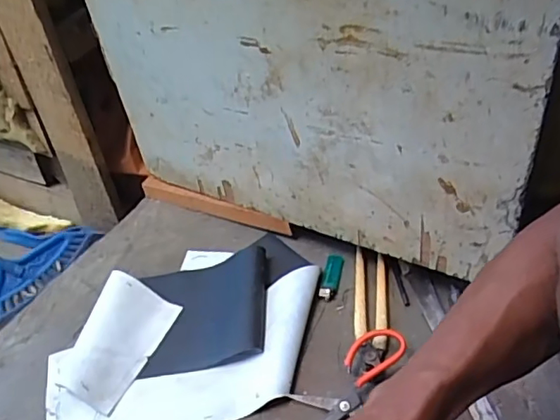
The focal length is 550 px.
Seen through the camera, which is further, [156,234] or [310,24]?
[156,234]

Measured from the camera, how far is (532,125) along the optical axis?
53.6 centimetres

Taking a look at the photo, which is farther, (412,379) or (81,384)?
(81,384)

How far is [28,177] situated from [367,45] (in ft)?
2.59

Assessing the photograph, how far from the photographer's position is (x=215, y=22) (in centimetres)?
67.3

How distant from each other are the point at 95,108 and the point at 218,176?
0.873ft

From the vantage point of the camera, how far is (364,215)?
746 millimetres

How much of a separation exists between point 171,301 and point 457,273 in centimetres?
39.5

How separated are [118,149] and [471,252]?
2.099 feet

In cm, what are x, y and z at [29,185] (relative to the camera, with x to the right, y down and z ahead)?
(-50.5, -4.9, 111.1)

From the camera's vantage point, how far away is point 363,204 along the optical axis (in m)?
0.73

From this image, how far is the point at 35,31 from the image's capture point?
0.82m

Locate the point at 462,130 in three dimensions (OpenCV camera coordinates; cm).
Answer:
(19.2, -8.3, 58.2)

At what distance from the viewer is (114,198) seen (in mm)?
1005

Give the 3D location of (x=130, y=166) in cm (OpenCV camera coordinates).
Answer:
(-27.6, -8.0, 101.9)

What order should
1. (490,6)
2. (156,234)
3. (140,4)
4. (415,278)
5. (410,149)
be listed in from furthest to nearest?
(156,234), (415,278), (140,4), (410,149), (490,6)

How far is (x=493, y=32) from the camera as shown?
0.50 m

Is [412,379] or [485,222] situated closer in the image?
[412,379]

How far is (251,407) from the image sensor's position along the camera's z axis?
662 mm

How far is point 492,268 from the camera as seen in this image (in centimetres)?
42.7

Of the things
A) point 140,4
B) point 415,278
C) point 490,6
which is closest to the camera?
point 490,6

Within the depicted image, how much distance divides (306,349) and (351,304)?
98 mm

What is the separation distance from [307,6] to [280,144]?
204 millimetres
